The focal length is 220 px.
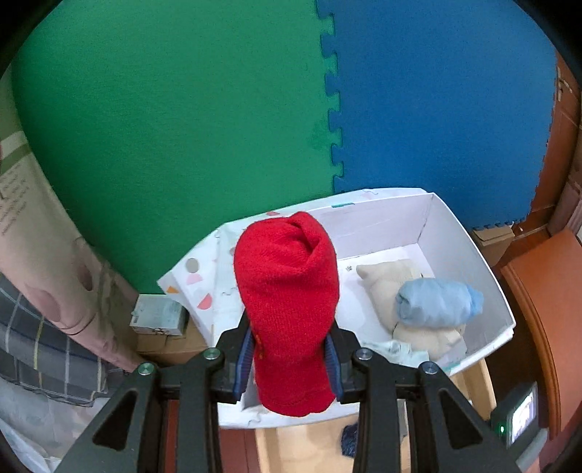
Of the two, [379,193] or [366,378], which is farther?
[379,193]

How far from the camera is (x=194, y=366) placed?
0.221 feet

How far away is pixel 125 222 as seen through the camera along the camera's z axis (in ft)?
1.435

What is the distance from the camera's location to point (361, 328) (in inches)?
11.23

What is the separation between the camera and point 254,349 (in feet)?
0.333

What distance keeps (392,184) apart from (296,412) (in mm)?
501

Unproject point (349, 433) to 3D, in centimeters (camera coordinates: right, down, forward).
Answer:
(10.4, 30.7, 27.1)

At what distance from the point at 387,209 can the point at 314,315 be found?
0.859 ft

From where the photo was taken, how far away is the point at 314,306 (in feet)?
0.301

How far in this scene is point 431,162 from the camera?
0.427m

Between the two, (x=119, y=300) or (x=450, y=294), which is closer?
(x=450, y=294)

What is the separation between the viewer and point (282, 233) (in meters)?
0.097

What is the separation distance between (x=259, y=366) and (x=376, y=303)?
8.63 inches

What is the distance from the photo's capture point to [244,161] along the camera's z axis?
0.399 m

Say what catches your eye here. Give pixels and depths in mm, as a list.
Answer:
- light blue roll (436,302): 180 mm
- white shoe box (469,240): 215 mm

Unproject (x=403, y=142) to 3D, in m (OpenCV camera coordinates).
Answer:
(0.250, -0.231, 0.392)

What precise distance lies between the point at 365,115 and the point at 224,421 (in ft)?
1.807

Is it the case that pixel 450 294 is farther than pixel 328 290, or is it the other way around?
pixel 450 294
